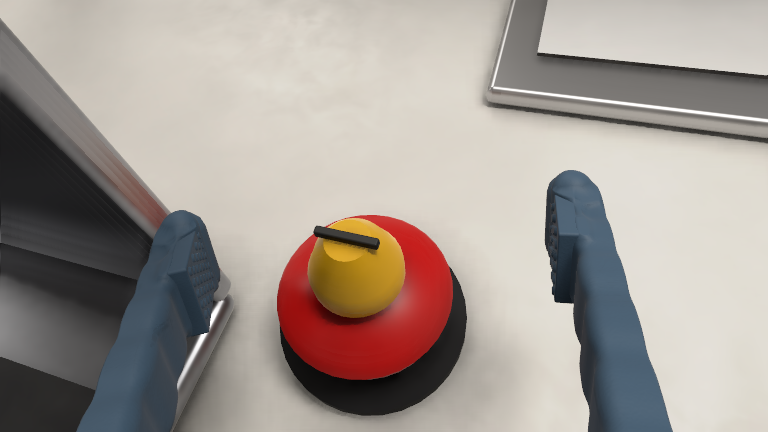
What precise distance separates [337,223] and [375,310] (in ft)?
0.136

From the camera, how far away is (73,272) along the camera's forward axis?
11.18 inches

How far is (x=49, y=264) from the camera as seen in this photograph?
0.949 feet

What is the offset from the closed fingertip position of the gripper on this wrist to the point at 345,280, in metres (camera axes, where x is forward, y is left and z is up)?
(0.011, 0.013, -0.022)

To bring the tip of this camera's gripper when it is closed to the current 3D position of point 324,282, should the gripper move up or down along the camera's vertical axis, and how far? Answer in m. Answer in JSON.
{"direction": "down", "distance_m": 0.023}

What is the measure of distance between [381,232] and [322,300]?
0.128 feet

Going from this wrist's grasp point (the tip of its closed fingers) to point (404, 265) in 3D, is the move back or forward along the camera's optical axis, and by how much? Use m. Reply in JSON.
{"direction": "forward", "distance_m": 0.033}

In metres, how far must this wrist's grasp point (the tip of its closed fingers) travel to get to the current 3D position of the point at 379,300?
0.037

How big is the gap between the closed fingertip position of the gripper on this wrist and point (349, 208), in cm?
13.2

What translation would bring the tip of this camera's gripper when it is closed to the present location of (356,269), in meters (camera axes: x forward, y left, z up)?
(0.010, 0.008, -0.017)

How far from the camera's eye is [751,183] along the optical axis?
285mm

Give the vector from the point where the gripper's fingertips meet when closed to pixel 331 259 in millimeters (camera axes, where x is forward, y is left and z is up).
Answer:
(10, 18, -13)

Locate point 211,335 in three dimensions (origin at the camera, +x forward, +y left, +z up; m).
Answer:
(0.255, 0.095, -0.066)

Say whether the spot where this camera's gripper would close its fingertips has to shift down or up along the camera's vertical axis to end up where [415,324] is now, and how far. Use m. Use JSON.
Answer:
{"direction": "down", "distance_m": 0.045}

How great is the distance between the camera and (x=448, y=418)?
9.07 inches

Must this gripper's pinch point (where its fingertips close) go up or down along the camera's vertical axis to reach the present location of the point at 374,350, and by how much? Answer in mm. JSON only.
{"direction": "down", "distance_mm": 55}

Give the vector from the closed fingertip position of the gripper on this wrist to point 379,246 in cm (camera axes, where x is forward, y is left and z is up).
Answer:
(1.5, -0.1, -0.8)

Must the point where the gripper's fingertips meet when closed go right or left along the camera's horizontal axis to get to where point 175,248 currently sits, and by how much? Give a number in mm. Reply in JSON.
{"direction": "left", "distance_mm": 66}

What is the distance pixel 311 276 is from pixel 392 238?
40mm

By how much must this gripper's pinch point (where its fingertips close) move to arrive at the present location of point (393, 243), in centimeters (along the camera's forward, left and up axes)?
(2.8, -0.7, -0.8)
